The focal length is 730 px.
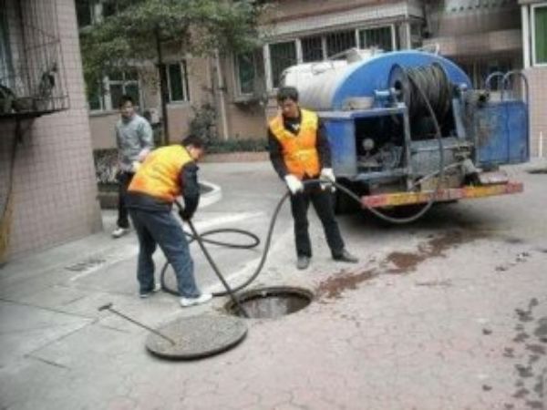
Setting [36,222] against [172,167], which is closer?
[172,167]

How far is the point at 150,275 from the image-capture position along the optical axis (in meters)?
6.59

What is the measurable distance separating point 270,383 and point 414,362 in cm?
93

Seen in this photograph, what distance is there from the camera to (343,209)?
9602 millimetres

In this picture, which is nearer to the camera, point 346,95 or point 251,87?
point 346,95

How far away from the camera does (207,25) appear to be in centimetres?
1420

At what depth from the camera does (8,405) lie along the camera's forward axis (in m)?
4.67

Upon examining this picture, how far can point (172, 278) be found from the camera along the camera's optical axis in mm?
7105

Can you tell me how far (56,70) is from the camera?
856cm

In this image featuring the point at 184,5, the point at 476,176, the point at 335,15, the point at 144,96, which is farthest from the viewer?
the point at 144,96

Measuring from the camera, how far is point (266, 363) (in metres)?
4.88

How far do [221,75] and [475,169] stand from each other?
40.5 ft

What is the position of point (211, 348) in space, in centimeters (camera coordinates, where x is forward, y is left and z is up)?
(514, 44, -102)

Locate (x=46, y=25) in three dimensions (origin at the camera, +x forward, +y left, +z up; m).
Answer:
(8.75, 2.73, 2.17)

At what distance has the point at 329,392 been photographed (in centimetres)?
435

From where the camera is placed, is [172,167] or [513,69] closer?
[172,167]

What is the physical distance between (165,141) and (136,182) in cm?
918

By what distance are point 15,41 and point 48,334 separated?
415 cm

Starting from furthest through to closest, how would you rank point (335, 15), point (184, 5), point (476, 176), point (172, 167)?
point (335, 15)
point (184, 5)
point (476, 176)
point (172, 167)

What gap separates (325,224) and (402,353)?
2432 mm

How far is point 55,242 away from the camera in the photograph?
8938 mm

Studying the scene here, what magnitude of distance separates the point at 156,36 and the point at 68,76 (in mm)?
5192

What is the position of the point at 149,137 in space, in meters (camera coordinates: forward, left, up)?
(9.02, 1.53, 0.84)
